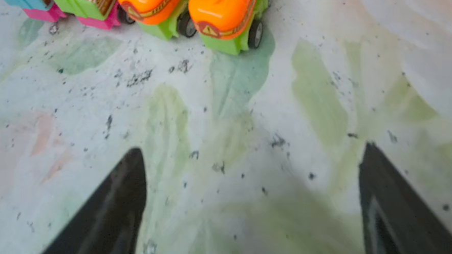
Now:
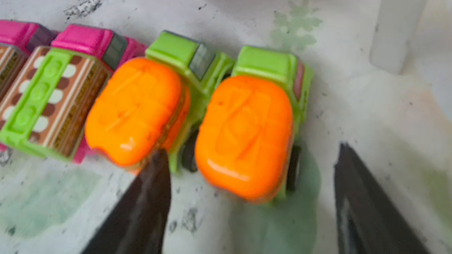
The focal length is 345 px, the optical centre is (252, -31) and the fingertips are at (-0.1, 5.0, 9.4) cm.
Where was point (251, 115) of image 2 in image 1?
out of view
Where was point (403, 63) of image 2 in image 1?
out of view
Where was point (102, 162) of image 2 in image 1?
[123, 32]
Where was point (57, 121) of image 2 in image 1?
out of view
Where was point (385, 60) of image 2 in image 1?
out of view
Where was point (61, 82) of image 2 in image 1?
out of view
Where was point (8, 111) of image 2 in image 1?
out of view
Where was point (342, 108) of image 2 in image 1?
[295, 5]
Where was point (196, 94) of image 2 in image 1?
out of view
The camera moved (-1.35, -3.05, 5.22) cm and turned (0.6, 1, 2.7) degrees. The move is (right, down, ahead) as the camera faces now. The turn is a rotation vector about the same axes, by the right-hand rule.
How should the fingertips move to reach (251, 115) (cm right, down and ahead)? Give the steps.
Same point in image 1: out of view, so can't triangulate
Estimated depth ≈ 9.7 cm
Right of the camera ≈ 0.0 cm
Down from the camera ≈ 3.8 cm
Offset = (right, down, depth) - fingertips = (0.0, 3.8, 9.7) - (-0.1, 5.0, 9.4) = (0.1, -1.2, 0.3) cm
Would the fingertips close on that exact spot? maybe
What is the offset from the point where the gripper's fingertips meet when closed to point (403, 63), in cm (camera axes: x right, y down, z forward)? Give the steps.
Same point in image 1: out of view, so can't triangulate
Estimated depth ≈ 12.5 cm
Right of the camera ≈ 5.5 cm
Down from the camera ≈ 3.2 cm
Offset = (right, down, depth) - fingertips = (5.5, 3.2, 12.5) - (-0.1, 5.0, 9.4) = (5.6, -1.8, 3.1) cm
Would the fingertips close on that exact spot? no
